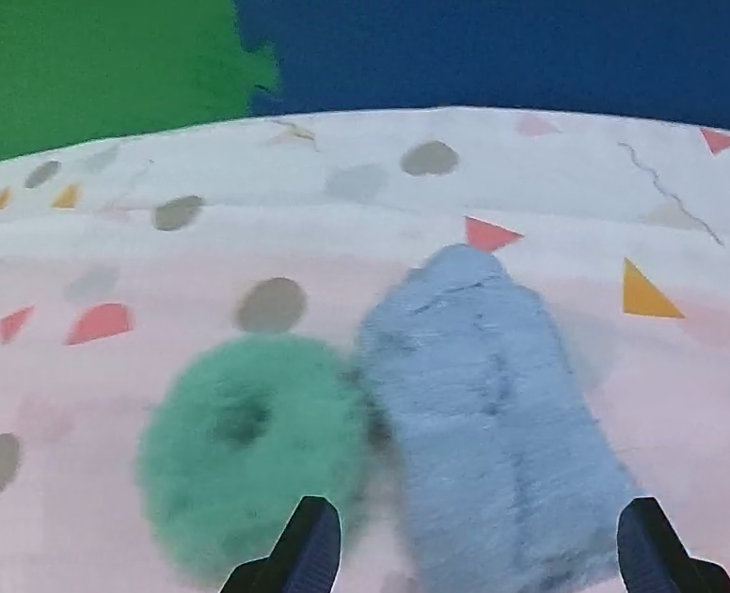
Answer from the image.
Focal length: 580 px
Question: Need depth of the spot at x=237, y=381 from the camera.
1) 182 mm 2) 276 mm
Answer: 1) 182 mm

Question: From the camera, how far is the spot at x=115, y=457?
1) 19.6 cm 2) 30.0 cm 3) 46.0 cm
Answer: 1) 19.6 cm

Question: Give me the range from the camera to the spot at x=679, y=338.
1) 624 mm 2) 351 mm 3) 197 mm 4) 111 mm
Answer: 3) 197 mm

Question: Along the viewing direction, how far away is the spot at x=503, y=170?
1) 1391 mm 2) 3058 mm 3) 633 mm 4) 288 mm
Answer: 4) 288 mm

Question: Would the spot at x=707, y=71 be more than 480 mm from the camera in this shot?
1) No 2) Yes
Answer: 1) No

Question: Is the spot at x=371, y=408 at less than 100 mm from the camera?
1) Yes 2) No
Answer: 2) No

